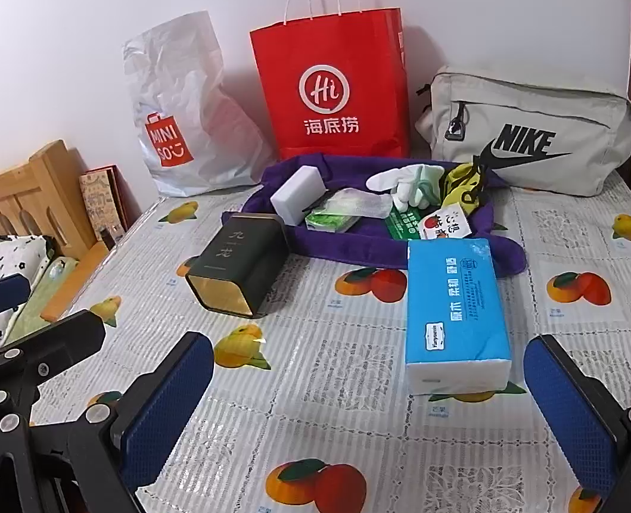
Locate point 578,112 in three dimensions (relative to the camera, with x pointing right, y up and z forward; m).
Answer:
(0.389, 0.215, 0.415)

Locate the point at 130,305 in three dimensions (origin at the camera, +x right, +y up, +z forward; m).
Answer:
(-0.270, -0.073, 0.482)

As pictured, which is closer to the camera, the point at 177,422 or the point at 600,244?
the point at 177,422

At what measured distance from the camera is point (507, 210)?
1.545 feet

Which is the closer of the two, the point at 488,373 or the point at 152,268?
the point at 488,373

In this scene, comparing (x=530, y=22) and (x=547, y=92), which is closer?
(x=547, y=92)

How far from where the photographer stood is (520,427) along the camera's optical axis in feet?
0.82

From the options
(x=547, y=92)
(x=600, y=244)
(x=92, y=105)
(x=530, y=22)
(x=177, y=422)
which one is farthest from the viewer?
(x=92, y=105)

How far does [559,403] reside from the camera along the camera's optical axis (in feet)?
0.25

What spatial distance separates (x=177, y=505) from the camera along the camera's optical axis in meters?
0.26

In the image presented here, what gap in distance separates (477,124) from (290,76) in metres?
0.31

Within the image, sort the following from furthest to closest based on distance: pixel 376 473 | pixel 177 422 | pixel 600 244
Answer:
1. pixel 600 244
2. pixel 376 473
3. pixel 177 422

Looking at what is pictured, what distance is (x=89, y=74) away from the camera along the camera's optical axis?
74.5 centimetres

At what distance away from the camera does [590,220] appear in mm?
418

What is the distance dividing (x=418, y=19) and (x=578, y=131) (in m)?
0.34

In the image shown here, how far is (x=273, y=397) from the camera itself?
0.33m

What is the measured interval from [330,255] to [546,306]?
0.874 ft

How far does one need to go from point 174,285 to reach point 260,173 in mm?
274

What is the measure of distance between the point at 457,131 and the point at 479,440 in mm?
448

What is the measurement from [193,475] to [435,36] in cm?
72.7

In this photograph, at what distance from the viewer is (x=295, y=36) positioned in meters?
0.50

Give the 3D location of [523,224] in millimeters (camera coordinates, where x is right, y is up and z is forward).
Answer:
(281, 40, 440)

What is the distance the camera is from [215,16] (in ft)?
1.99
